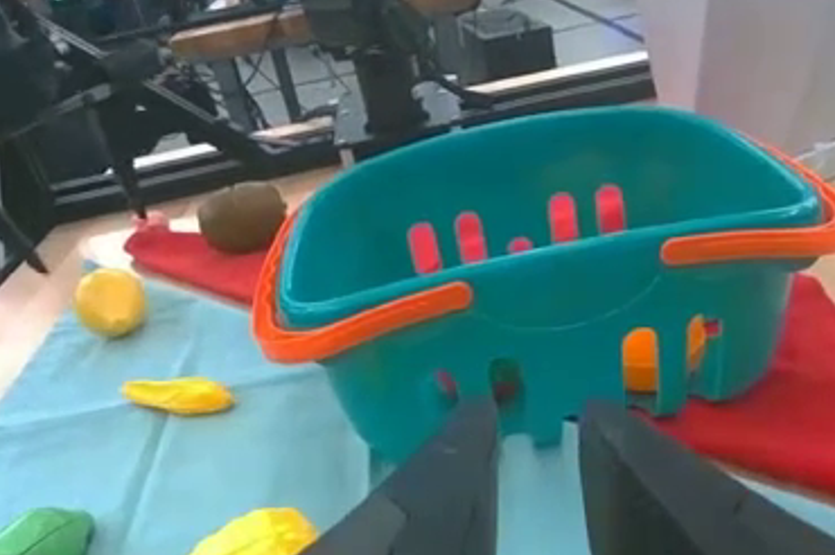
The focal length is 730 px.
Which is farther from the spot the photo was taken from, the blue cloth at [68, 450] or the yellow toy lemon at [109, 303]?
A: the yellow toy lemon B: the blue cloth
A
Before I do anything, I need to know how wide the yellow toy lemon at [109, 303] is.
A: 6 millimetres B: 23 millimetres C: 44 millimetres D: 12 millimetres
C
